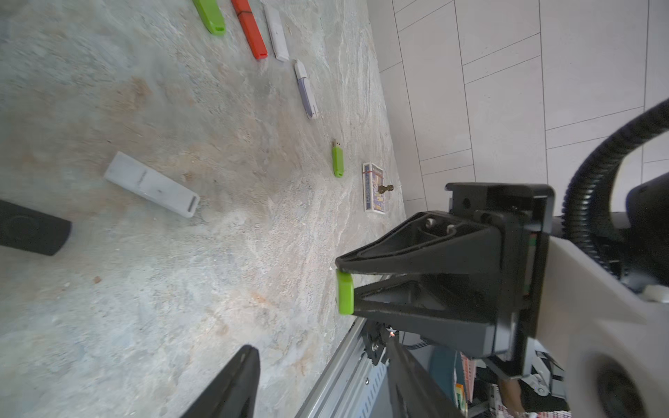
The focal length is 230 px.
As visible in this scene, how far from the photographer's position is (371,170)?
44.6 cm

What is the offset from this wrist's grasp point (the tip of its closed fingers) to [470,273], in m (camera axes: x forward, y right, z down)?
(0.037, 0.083, -0.022)

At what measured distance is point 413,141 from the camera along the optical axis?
2.098 feet

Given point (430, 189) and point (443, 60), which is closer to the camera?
point (443, 60)

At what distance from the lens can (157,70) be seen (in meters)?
0.169

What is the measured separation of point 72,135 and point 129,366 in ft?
0.433

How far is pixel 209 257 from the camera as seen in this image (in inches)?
7.49

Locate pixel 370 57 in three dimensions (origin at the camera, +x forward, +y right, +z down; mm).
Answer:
(515, 102, -335)

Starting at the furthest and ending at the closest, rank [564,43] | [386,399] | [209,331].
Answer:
1. [564,43]
2. [386,399]
3. [209,331]

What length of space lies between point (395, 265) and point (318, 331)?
20.8cm

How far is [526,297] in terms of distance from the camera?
0.403 ft

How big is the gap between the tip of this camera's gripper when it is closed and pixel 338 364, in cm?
25.9

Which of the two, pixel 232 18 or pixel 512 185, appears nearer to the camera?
pixel 512 185

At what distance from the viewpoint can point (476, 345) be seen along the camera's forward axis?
123 mm

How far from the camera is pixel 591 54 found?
44.0cm

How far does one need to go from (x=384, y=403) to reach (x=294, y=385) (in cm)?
24.7

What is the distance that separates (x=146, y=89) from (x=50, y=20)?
47 millimetres

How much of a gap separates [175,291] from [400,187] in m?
0.561

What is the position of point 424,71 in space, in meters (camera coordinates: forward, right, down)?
(0.571, 0.245, -0.339)

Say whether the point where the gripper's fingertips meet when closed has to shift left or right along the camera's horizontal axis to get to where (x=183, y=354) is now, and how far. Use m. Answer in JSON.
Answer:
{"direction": "left", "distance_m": 0.102}

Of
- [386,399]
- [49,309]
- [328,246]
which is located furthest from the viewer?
[386,399]

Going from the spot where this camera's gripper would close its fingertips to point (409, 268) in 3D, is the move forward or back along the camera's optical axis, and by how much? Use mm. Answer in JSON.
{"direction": "forward", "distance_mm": 28}

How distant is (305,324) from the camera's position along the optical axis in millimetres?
277

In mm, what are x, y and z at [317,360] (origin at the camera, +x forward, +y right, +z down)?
(291, -8, 165)

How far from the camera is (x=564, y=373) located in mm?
98

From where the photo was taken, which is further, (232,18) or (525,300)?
(232,18)

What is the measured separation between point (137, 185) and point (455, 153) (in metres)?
0.661
